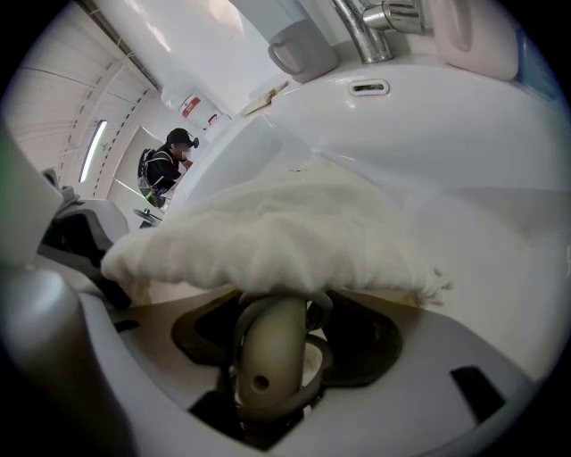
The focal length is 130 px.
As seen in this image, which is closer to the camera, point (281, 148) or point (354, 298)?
point (354, 298)

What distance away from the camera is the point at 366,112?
0.131 metres

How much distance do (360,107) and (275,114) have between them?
0.218 m

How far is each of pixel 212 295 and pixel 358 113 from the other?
0.831 ft

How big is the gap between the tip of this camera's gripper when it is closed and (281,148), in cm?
35.9

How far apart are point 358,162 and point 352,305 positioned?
227 mm

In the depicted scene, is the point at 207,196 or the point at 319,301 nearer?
the point at 319,301

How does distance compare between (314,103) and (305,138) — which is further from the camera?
(305,138)

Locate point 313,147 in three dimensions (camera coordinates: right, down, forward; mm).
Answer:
(65, -173, 274)

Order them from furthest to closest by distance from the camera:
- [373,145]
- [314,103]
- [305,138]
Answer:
[305,138] → [314,103] → [373,145]

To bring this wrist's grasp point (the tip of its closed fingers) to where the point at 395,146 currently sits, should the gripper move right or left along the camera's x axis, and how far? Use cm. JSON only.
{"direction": "right", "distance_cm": 15.3}

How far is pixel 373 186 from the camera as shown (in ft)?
0.564

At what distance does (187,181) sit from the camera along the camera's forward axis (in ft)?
1.228

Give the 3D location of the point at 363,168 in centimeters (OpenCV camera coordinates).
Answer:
(13.0, -9.3, 19.4)

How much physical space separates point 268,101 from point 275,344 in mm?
435

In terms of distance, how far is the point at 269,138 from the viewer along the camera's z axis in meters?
0.333

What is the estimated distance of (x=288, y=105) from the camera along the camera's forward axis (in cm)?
22.4

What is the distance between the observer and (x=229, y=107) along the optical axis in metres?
0.739

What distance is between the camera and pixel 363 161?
0.194 m

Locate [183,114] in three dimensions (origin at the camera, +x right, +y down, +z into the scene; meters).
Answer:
(-0.845, -0.921, 0.774)

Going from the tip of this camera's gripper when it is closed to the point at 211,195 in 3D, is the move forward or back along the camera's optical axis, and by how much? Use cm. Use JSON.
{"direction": "forward", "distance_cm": 22.9}

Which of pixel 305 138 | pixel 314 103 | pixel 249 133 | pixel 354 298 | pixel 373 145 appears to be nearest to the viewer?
pixel 354 298

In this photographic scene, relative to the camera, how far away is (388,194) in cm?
15.3

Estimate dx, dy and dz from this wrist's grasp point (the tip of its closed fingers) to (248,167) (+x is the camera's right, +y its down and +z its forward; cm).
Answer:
(-9.1, -20.9, 23.6)

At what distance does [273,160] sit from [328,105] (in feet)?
0.680

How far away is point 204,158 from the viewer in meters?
0.400

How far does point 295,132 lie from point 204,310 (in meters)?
0.346
